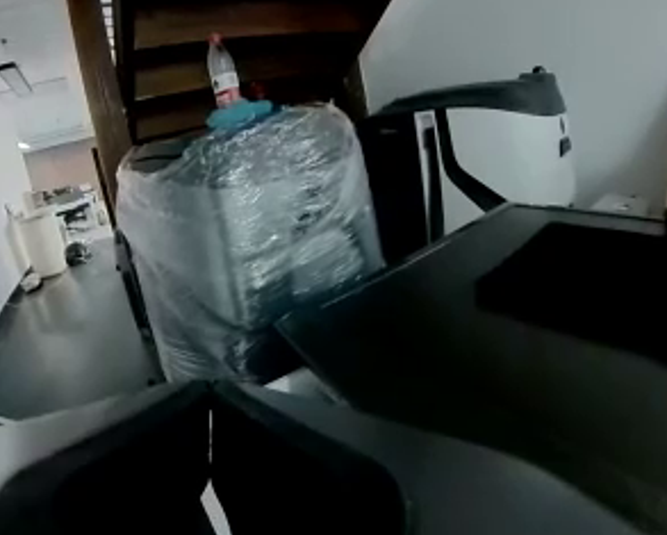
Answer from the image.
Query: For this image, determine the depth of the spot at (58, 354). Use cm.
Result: 170.0 centimetres
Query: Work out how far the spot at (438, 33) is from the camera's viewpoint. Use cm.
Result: 135.9 centimetres
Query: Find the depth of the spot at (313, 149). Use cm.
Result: 68.1 centimetres
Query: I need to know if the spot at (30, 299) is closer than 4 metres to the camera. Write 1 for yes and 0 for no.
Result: 1
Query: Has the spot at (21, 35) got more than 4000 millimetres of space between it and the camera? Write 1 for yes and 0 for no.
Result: 0
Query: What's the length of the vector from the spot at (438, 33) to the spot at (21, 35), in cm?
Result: 345.1 centimetres
